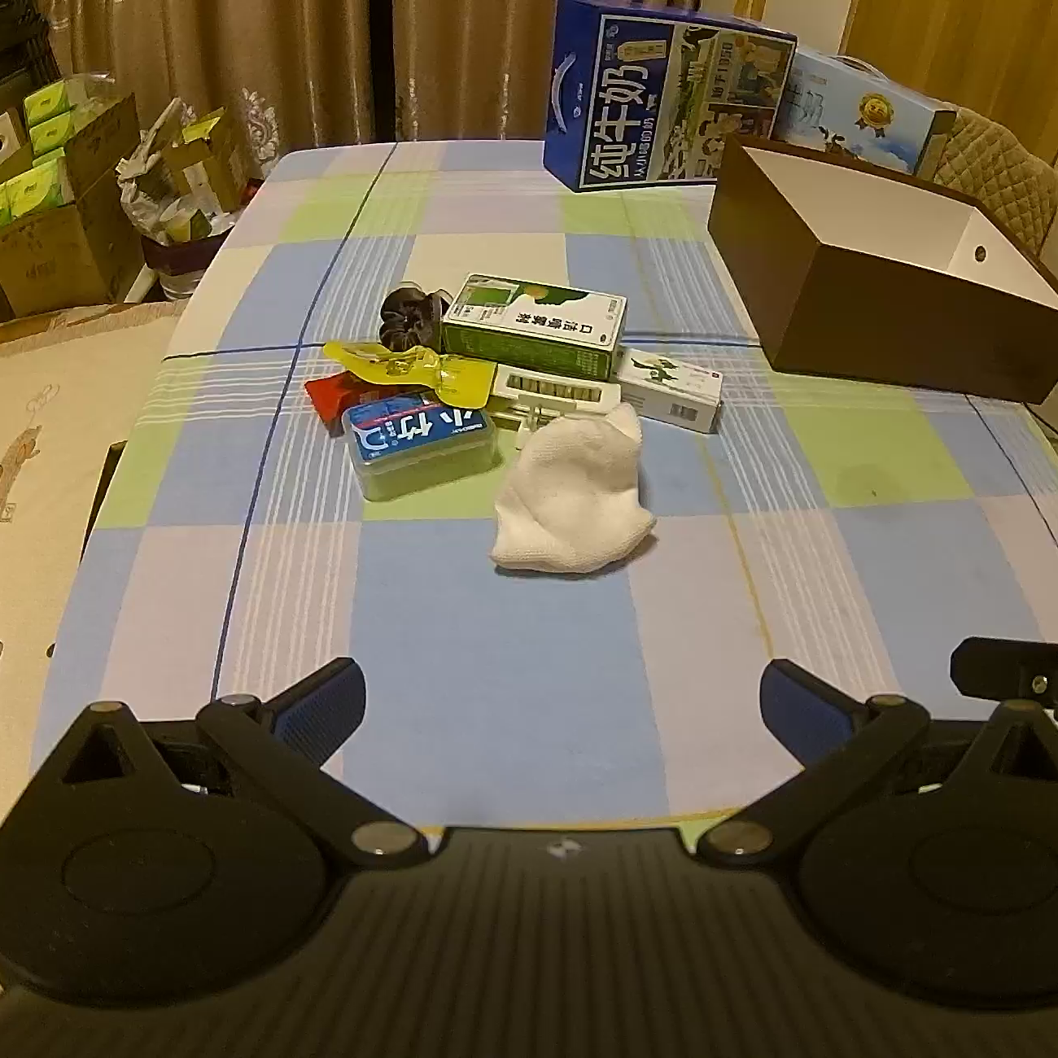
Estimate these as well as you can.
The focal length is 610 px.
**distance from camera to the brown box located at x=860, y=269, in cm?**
about 37.6 centimetres

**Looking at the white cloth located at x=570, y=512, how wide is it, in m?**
about 0.077 metres

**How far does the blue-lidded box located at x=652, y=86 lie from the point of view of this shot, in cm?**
about 53.2 centimetres

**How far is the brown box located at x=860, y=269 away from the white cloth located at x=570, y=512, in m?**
about 0.280 metres

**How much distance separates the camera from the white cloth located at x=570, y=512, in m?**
about 0.314 metres

